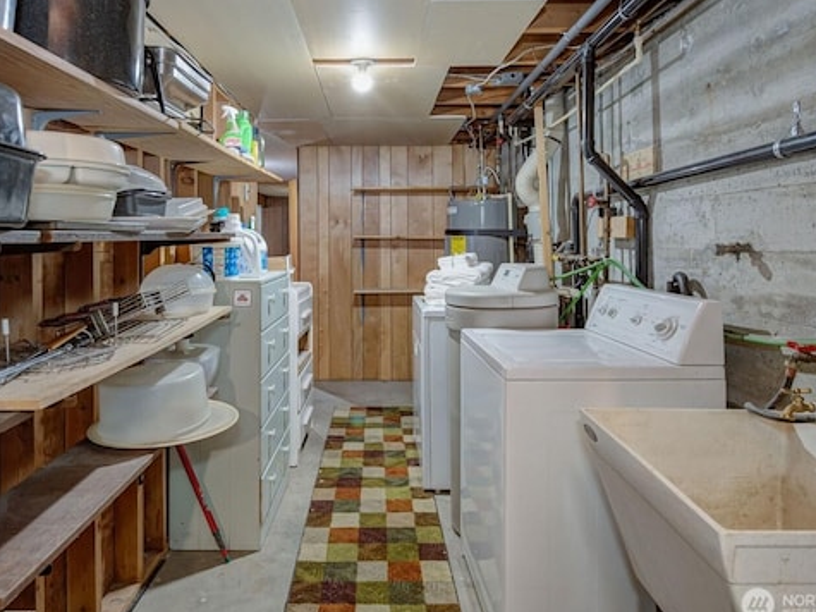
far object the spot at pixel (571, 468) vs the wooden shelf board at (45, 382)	spot at pixel (571, 468)
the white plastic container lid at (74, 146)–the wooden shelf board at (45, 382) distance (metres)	0.64
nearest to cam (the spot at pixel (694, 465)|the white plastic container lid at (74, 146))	white plastic container lid at (74, 146)
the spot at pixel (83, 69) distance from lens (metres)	1.80
